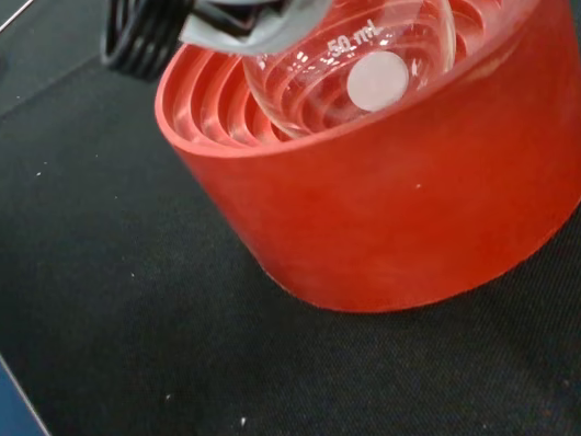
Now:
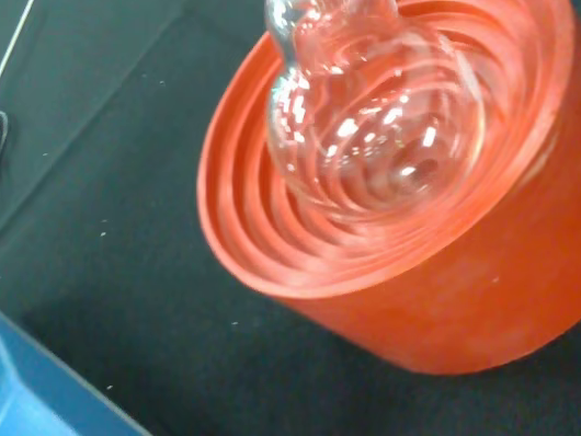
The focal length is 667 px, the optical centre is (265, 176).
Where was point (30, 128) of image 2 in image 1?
[14, 72]
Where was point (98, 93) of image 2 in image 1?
[89, 54]
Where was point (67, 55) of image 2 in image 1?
[76, 18]
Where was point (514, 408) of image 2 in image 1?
[360, 400]
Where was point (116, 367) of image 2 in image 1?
out of view
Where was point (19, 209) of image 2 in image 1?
out of view
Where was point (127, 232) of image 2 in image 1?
[62, 176]
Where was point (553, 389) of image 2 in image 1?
[403, 390]
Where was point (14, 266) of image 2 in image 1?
out of view
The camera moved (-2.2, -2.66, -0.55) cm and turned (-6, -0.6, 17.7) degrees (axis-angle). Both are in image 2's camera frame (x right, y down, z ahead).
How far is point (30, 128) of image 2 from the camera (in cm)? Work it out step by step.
Match in image 1: (14, 72)
Lens distortion: small
Without the rotation = (14, 72) rotated by (6, 0.6, -17.7) degrees = (-13, 83)
Parallax in y = 83 - 128 = -45 px
Pixels from centre = 83 - 176 = -93 px
Depth = (focal length * move down - pixels from centre * move ahead) / parallax = (667 * (-2.66) - (-93) * (-0.55)) / (-45) = (-1774.22 - 51.15) / (-45) = -1825.37 / (-45) = 40.6 cm
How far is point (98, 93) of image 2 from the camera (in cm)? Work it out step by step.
Match in image 1: (89, 54)
Lens distortion: small
Without the rotation = (89, 54) rotated by (6, 0.6, -17.7) degrees = (53, 42)
Parallax in y = 42 - 93 = -51 px
Pixels from centre = 42 - 176 = -134 px
Depth = (focal length * move down - pixels from centre * move ahead) / parallax = (667 * (-2.66) - (-134) * (-0.55)) / (-51) = (-1774.22 - 73.7) / (-51) = -1847.92 / (-51) = 36.2 cm
